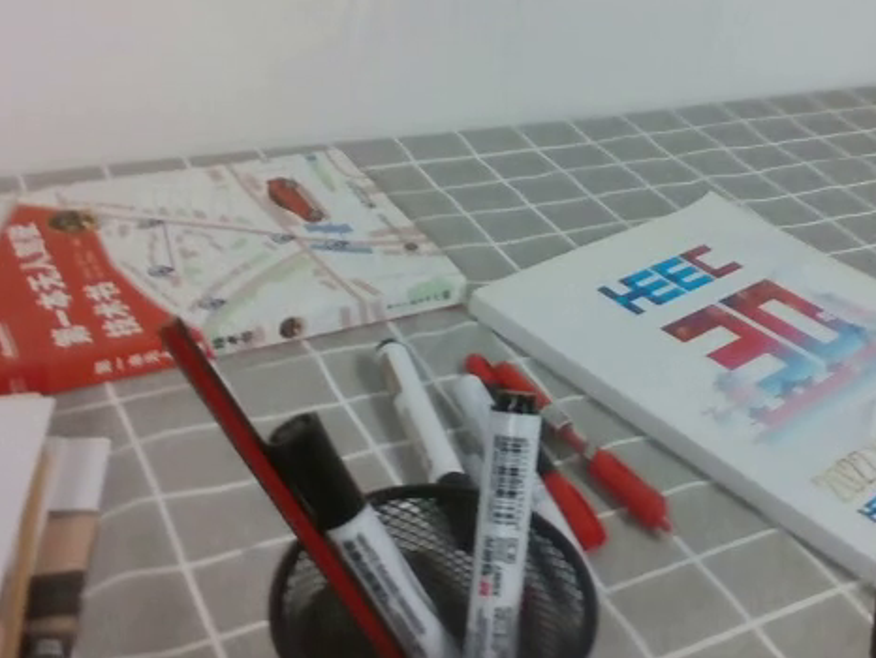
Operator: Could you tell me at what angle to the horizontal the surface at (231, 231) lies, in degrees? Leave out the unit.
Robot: 1
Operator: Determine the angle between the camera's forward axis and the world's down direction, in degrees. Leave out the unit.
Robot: 57
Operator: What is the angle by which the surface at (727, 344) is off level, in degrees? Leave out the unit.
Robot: 0
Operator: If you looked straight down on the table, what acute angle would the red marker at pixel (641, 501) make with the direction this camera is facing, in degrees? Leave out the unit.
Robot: 33
